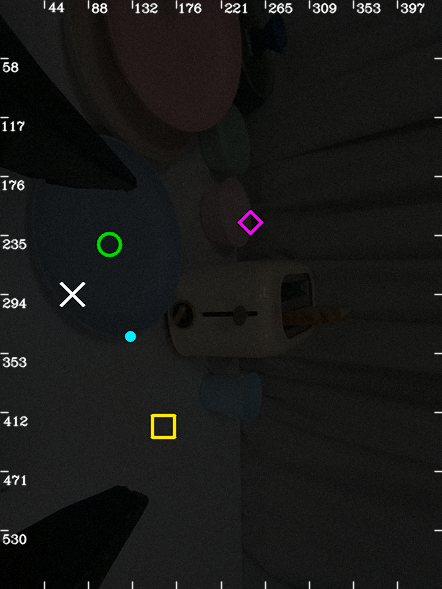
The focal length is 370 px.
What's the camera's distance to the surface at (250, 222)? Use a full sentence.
The depth of the surface at (250, 222) is 685 millimeters.
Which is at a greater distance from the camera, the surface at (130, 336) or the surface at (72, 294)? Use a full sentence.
For the surface at (130, 336) versus the surface at (72, 294), the deeper object is the surface at (130, 336).
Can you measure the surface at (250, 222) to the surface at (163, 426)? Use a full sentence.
distance from the surface at (250, 222) to the surface at (163, 426) is roughly 387 millimeters
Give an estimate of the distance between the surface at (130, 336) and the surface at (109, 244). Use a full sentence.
From the surface at (130, 336) to the surface at (109, 244) it is 121 millimeters.
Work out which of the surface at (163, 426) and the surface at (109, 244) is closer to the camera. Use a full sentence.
Measured from the camera, the closer of the surface at (163, 426) and the surface at (109, 244) is the surface at (109, 244).
